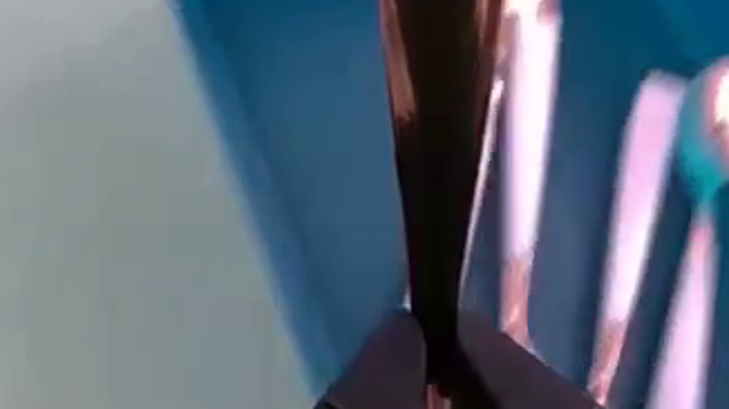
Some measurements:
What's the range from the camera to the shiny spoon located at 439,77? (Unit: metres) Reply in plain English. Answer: Approximately 0.090 meters.
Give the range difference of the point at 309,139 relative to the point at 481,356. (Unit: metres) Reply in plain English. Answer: About 0.163 meters further away.
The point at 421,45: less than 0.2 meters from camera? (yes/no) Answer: Yes.
